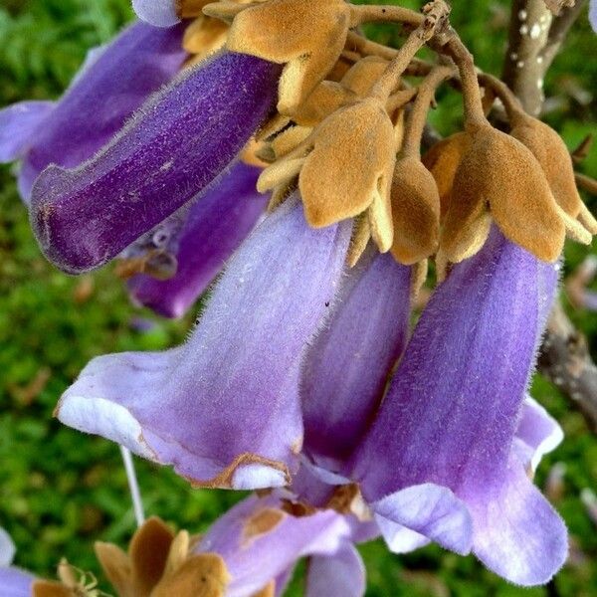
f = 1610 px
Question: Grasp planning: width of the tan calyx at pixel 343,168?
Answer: It's about 1.4 cm across.

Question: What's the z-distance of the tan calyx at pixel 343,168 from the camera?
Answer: I'd estimate 22.8 cm.

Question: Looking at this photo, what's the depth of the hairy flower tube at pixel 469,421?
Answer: Maybe 24.0 cm.

